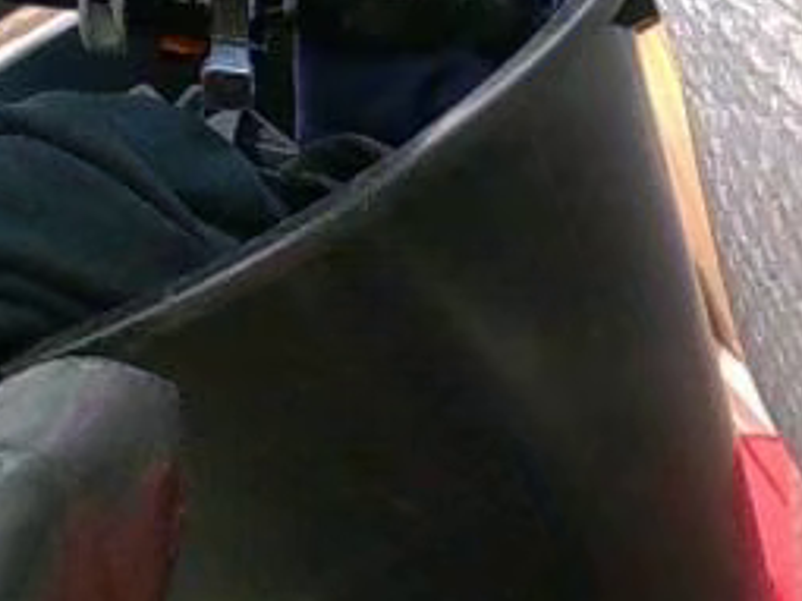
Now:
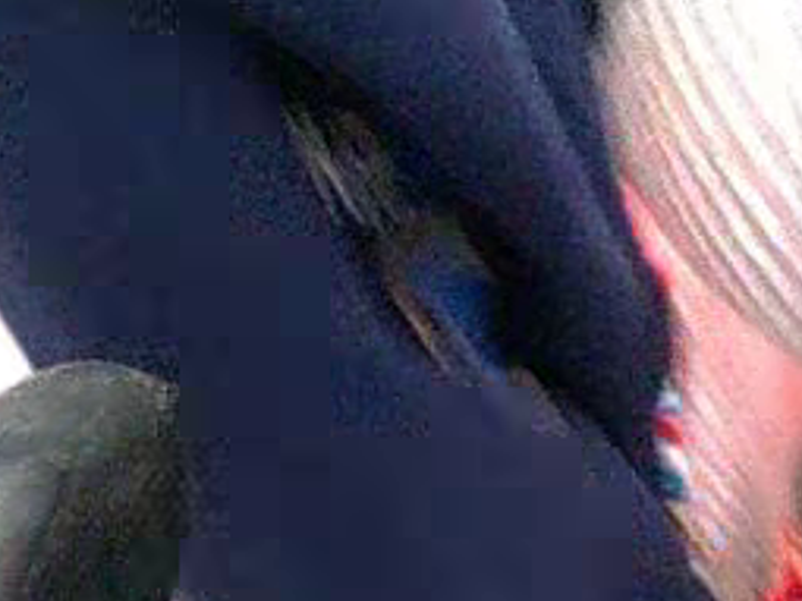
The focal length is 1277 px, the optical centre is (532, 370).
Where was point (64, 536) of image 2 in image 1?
on the gripper
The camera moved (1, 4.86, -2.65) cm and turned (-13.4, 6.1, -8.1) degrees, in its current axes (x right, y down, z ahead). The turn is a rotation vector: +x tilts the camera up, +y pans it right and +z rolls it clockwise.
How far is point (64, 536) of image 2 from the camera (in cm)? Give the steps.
In image 1: it moves with the camera, so can't triangulate
Estimated depth ~ 7.1 cm
